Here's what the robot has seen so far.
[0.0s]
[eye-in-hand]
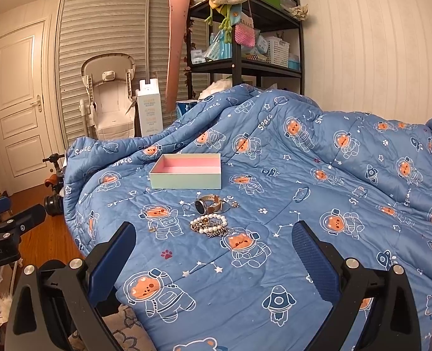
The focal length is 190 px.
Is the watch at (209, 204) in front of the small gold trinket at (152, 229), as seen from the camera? No.
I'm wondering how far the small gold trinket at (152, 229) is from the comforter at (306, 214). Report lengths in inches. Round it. Roughly 14 inches.
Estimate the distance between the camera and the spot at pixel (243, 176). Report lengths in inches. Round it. Roughly 23 inches.
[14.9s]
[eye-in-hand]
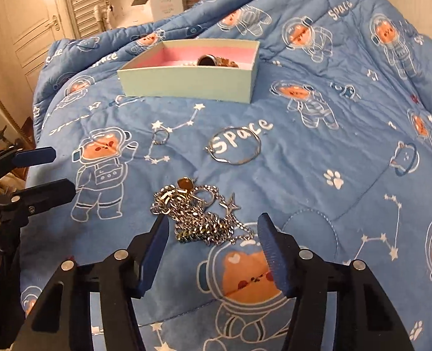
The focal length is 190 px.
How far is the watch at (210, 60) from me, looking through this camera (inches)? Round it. 10 inches.
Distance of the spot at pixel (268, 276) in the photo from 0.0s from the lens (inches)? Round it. That's 11 inches.
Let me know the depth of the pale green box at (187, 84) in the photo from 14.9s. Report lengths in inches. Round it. I'd say 9 inches.
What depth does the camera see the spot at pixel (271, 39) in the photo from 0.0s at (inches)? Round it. It's 41 inches away.
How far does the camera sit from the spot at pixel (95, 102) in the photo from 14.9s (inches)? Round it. It's roughly 10 inches from the lens.
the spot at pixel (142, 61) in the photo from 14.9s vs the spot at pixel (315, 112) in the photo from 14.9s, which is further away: The spot at pixel (142, 61) in the photo from 14.9s is the more distant one.
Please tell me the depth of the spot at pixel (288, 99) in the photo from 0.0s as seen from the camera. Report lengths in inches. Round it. That's 26 inches.
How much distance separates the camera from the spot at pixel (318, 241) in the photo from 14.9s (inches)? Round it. Around 5 inches.
